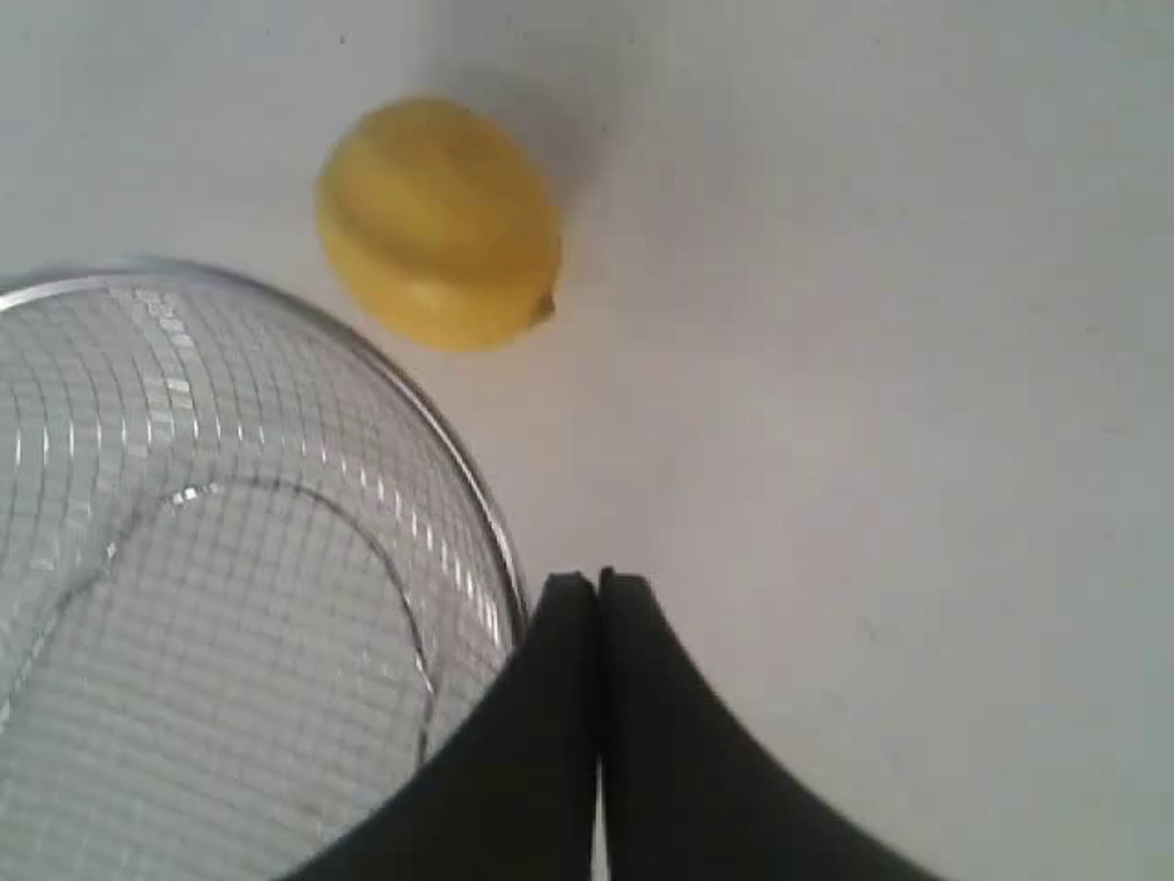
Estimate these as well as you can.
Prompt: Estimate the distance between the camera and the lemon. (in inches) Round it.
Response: approx. 8 inches

